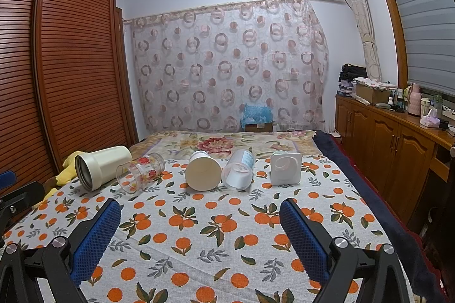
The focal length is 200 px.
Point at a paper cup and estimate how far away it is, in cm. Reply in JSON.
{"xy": [203, 170], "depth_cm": 36.9}
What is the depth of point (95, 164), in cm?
38.9
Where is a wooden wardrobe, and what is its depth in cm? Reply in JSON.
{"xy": [37, 77], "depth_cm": 67.4}
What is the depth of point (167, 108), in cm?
237.7
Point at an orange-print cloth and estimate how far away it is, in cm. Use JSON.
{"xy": [200, 267], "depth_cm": 21.0}
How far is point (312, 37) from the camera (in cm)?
167.0
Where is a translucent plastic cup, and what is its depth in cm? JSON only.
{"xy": [134, 175], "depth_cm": 36.8}
